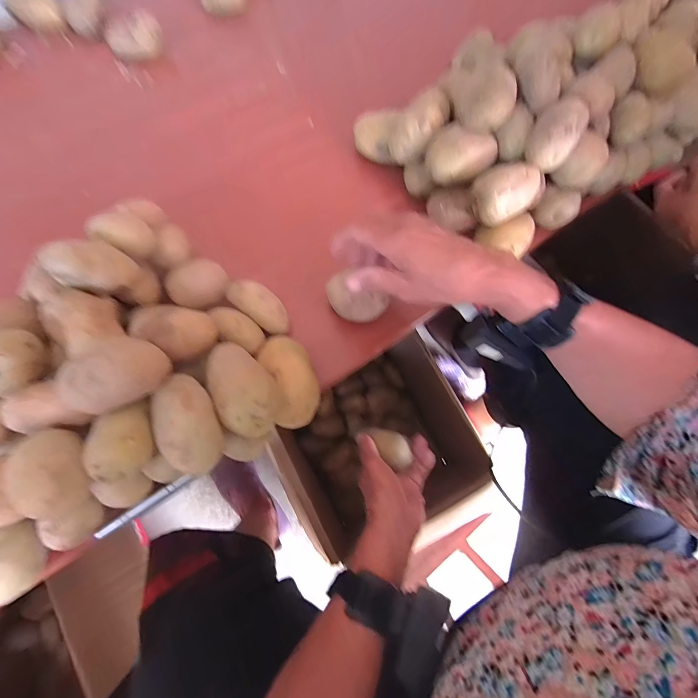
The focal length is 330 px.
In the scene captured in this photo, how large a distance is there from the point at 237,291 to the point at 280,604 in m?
0.367

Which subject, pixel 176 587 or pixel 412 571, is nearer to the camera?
pixel 176 587

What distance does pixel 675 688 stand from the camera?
174mm

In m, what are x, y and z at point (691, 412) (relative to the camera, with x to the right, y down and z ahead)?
(0.259, 0.048, 0.253)

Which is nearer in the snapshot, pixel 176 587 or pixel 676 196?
pixel 176 587

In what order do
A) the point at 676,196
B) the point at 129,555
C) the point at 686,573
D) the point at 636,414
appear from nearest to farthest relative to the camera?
the point at 686,573 → the point at 636,414 → the point at 676,196 → the point at 129,555

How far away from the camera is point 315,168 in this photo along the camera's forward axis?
0.473 metres

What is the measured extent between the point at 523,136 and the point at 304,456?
597 mm

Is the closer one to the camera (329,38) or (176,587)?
(176,587)

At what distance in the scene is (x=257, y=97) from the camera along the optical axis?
0.512 m

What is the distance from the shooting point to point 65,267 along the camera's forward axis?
11.61 inches

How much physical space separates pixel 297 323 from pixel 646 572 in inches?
14.80

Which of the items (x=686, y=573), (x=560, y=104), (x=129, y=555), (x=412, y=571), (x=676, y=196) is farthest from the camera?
(x=412, y=571)

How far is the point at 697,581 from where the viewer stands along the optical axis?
0.684 feet

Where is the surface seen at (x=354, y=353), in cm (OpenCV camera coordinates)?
(0.7, 0.6, 40.3)

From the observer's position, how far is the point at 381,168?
0.458 meters

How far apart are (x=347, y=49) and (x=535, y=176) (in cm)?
42.1

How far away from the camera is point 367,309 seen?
0.362 meters

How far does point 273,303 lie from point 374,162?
25.7cm

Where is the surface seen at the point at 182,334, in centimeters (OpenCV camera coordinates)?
(-15.5, -1.4, 31.0)

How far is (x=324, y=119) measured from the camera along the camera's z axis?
496 millimetres

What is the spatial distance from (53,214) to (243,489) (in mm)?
527

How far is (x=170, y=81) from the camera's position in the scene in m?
0.513
